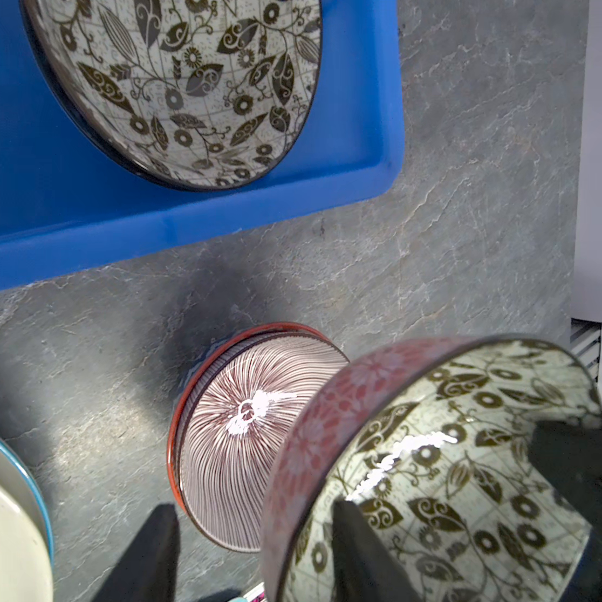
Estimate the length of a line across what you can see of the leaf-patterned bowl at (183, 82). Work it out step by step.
Actual size ≈ 10.6 cm
Edge pixels: (55, 95), (313, 95)
Size in the image = 313 − 55 = 258 px
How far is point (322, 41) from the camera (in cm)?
16.1
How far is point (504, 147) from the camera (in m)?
0.336
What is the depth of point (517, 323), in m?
0.398
